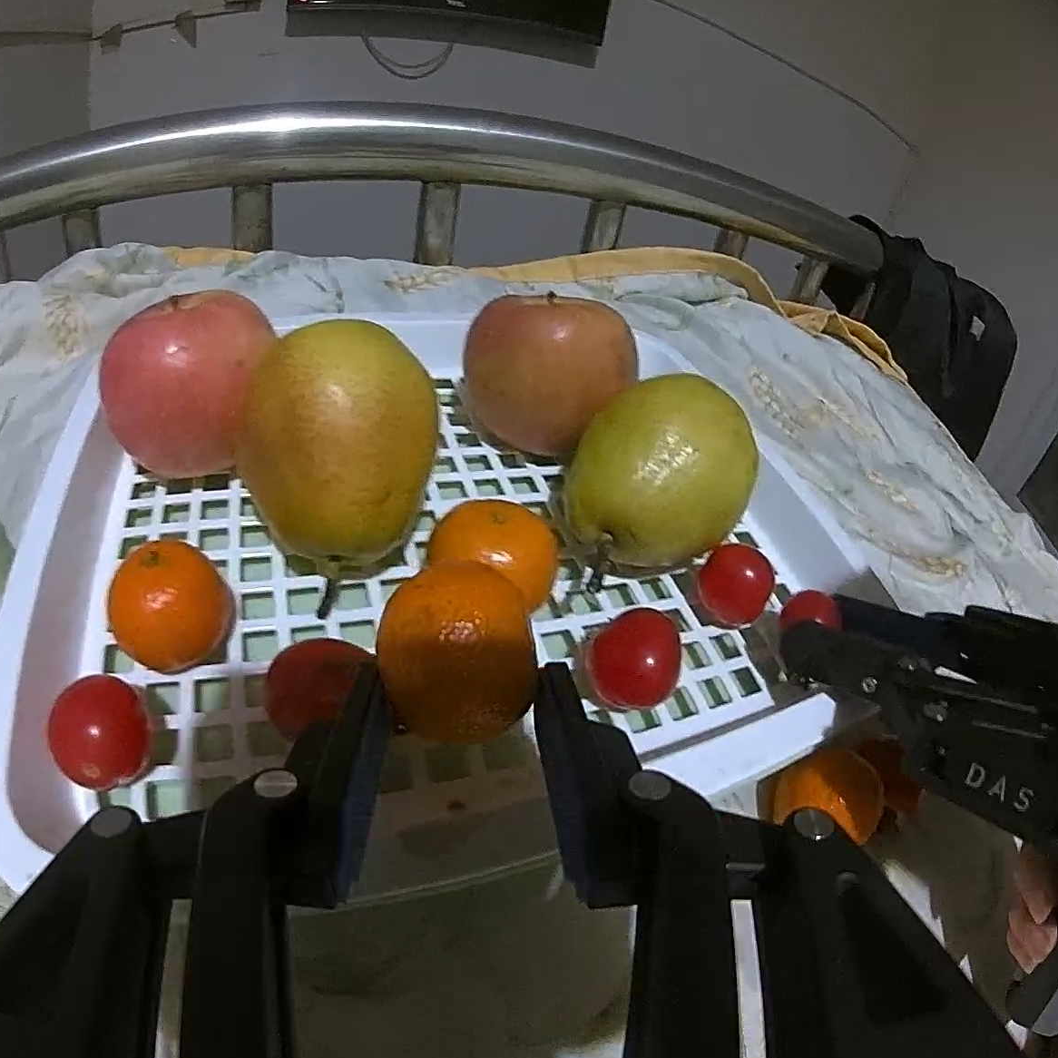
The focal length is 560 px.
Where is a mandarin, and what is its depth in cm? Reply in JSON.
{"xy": [455, 651], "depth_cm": 10.0}
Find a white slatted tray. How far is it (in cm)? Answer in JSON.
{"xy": [30, 547], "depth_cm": 14.2}
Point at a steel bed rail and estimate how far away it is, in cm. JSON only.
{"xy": [377, 132], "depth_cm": 30.5}
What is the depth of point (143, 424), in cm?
17.0
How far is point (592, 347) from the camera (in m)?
0.204
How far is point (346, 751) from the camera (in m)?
0.087
